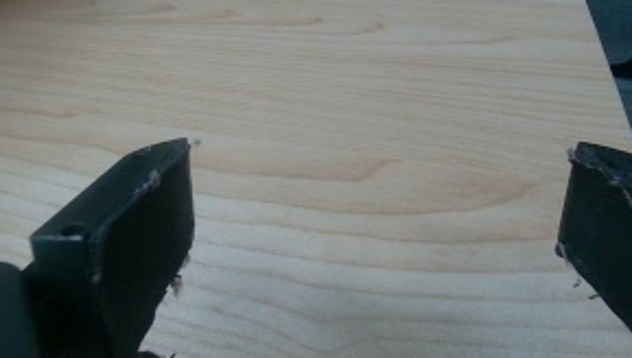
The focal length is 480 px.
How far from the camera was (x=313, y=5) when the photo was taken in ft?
0.855

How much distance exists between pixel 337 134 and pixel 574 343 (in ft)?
0.346

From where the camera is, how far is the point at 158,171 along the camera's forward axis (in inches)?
3.19

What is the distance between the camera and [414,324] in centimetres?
13.5

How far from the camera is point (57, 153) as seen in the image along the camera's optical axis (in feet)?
0.614

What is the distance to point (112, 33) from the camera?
247 mm

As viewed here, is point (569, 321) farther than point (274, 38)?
No

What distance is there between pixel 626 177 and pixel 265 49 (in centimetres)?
18.5

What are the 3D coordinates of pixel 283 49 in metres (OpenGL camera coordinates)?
(-0.016, 0.065, -0.232)

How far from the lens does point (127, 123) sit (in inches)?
7.78

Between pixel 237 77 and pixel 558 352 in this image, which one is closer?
pixel 558 352

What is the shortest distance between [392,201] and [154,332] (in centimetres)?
8.4

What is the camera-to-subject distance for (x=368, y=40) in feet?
0.769

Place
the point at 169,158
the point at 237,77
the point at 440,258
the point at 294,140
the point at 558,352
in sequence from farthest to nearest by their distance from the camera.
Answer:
the point at 237,77 → the point at 294,140 → the point at 440,258 → the point at 558,352 → the point at 169,158

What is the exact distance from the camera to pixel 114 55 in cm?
23.3

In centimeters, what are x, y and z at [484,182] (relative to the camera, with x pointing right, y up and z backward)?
(6.0, -0.1, -16.8)

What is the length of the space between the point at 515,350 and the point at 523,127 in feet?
0.306

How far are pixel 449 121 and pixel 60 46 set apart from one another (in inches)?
7.69

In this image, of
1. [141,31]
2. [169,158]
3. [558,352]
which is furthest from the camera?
[141,31]

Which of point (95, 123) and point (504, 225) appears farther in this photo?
point (95, 123)

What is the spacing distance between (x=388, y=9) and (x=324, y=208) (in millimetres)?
142

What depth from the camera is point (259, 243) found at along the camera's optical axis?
0.155 meters

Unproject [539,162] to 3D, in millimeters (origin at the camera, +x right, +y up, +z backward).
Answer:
(83, 6, -174)
